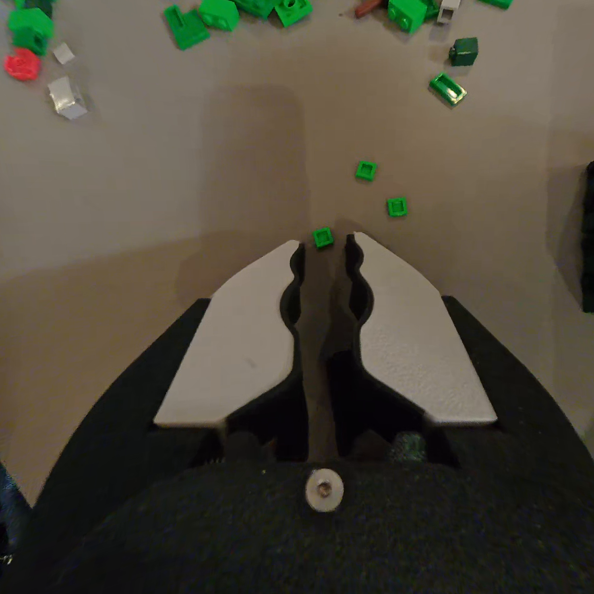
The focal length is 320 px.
<question>Report the depth value at the small green square tile seen at column 322, row 237.</question>
<answer>Approximately 14.4 centimeters.</answer>
<question>How far is the spot at pixel column 181, row 387 from where the picture was taken?</question>
<answer>Approximately 7.5 centimeters.</answer>
<question>Would you say the spot at pixel column 370, row 445 is behind the spot at pixel column 101, row 86, depth-wise, from the camera's view?</question>
<answer>Nope.</answer>
<question>Depth order question: does the spot at pixel column 268, row 340 come after the spot at pixel column 530, row 72 going away from the camera?</question>
<answer>Nope.</answer>
